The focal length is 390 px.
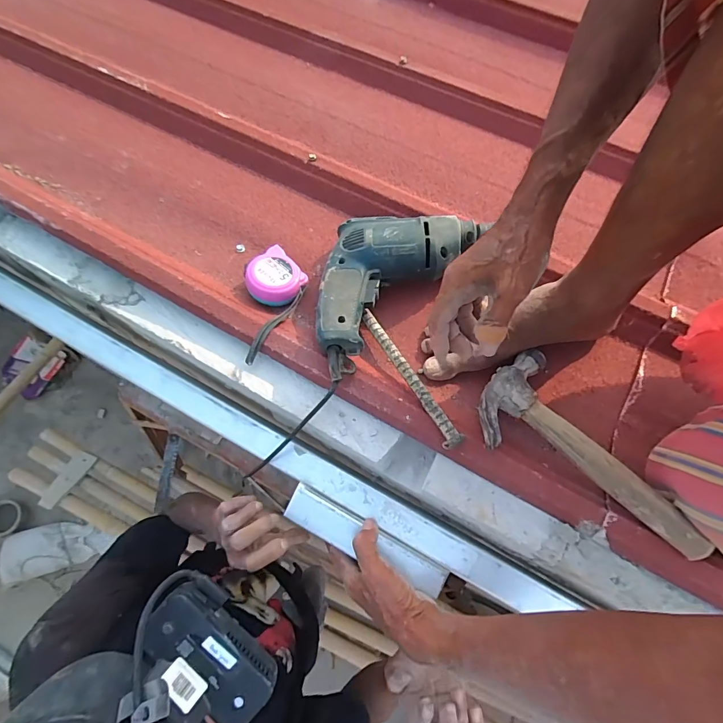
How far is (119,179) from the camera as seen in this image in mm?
544

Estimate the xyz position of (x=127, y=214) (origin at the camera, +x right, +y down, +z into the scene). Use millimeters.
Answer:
(-316, -198, 529)

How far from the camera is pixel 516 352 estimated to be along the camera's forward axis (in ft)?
1.47

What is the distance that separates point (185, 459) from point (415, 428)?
5.997 ft

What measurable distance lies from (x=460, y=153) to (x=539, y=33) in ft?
1.17

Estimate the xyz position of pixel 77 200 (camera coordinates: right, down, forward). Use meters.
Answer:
(-0.389, -0.220, 0.536)

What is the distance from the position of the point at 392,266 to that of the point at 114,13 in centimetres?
74.2

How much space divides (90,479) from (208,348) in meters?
1.85

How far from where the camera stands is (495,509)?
0.40 meters

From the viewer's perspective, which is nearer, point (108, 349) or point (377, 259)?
point (377, 259)

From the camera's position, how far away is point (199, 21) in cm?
70.5

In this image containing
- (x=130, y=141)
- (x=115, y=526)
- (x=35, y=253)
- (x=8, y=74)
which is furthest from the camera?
(x=115, y=526)

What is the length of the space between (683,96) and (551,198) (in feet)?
0.28

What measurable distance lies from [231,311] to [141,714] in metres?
0.34

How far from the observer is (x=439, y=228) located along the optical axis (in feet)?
1.49

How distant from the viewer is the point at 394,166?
580 mm

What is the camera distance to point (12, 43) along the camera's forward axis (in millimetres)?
639

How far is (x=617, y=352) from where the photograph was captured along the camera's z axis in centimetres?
47.3

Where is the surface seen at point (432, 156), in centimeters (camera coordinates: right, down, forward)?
(10.5, -30.5, 58.2)

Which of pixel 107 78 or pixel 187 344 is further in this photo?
pixel 107 78

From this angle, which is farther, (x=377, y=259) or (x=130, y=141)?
(x=130, y=141)

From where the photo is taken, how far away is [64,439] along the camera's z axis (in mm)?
1904

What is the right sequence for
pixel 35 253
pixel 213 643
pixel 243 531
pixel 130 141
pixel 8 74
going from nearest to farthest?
pixel 213 643 < pixel 243 531 < pixel 35 253 < pixel 130 141 < pixel 8 74
